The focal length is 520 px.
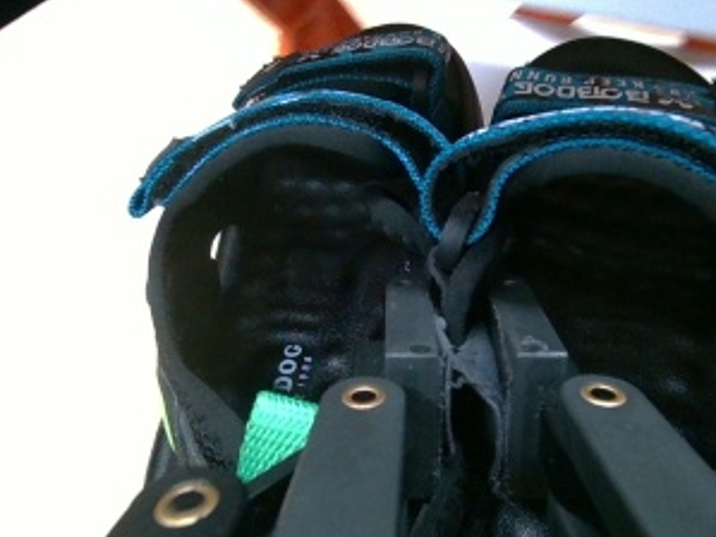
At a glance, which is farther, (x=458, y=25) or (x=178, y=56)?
(x=178, y=56)

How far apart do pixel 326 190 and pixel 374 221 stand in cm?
1.5

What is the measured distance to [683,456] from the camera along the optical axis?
0.05 metres

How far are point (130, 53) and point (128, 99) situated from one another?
50 mm

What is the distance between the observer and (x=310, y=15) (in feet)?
0.71

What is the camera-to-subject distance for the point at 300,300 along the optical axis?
13.3 cm

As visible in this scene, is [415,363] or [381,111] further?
[381,111]

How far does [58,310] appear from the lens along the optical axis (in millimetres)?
253

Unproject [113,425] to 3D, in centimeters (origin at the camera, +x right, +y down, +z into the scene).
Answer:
(-9.6, 6.3, 21.7)

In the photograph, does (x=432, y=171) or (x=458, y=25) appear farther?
(x=458, y=25)

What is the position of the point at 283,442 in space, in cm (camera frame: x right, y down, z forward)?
(-1.3, 3.1, 9.3)

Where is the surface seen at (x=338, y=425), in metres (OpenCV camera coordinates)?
(-0.002, 0.019, 0.064)

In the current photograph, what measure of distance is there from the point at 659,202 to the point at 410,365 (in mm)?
65

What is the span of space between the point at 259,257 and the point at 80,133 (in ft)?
0.81

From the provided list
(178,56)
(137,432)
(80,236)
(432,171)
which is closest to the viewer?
(432,171)

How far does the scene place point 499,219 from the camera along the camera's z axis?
9.5cm

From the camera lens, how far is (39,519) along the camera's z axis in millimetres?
200

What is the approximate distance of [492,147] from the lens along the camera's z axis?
0.305 feet

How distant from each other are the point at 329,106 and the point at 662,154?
0.06 meters

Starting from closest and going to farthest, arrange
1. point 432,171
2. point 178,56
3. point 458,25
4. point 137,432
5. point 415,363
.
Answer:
point 415,363, point 432,171, point 137,432, point 458,25, point 178,56

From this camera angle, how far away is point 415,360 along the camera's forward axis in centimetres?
7.5

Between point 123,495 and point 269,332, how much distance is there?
4.62 inches

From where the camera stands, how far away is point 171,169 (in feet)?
0.37
